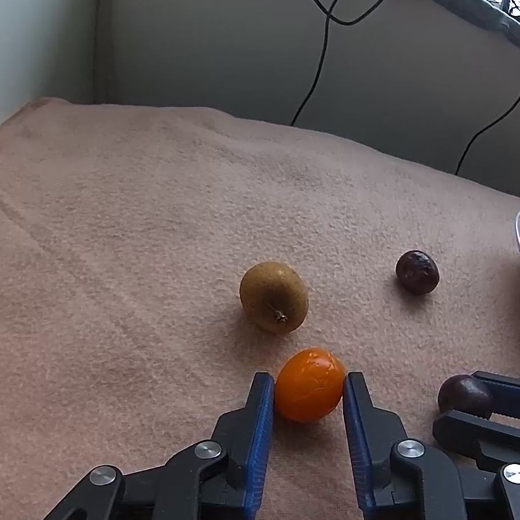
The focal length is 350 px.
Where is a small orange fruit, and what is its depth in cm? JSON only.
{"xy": [310, 381], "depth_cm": 11.7}
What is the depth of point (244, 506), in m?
0.066
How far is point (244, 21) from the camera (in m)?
0.294
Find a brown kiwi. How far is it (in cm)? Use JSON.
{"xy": [273, 290], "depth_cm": 13.2}
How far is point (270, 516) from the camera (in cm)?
9.8
